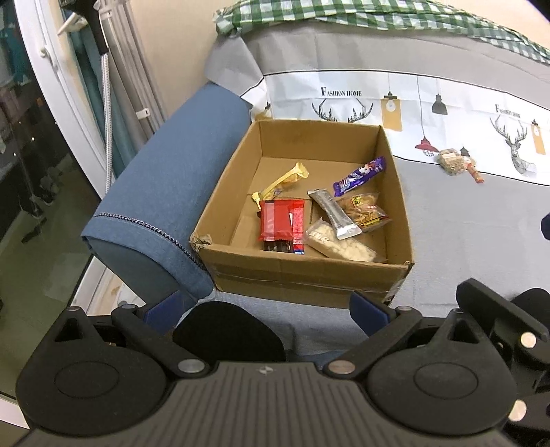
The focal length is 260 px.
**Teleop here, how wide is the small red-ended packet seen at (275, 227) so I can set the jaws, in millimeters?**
Roughly 48mm

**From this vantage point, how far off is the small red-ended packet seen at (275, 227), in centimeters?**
Roughly 40cm

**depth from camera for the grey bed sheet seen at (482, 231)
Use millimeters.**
Roughly 405mm

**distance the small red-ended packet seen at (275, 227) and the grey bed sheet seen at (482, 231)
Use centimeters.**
Roughly 44cm

